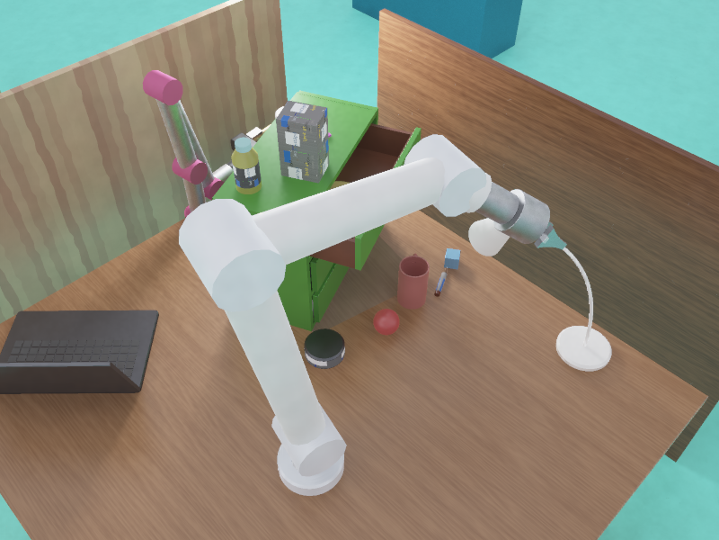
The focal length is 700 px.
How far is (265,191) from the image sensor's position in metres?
1.356

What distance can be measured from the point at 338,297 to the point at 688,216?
794 mm

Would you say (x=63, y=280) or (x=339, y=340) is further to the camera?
(x=63, y=280)

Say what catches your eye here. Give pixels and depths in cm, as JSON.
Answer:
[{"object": "cube", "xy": [452, 258], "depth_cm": 162.9}, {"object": "bottle", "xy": [246, 167], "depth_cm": 130.3}]

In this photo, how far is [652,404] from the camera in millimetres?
1400

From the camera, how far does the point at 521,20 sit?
12.305 ft

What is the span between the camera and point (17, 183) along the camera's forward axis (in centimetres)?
152.4

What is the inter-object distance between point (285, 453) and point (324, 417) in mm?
129

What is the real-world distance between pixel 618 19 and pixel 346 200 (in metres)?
3.399

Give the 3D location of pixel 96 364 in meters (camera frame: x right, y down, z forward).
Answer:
(-0.462, 0.167, 1.230)

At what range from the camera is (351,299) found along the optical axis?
1585mm

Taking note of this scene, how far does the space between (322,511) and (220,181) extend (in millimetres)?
863

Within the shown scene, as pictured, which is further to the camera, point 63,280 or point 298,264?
point 63,280

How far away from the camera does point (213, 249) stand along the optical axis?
790 millimetres

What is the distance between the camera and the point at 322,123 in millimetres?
1307

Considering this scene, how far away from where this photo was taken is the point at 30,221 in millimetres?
1599

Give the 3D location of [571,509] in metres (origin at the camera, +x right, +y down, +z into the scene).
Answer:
(0.378, 0.428, 1.249)

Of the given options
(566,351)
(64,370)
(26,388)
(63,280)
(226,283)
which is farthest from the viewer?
(63,280)
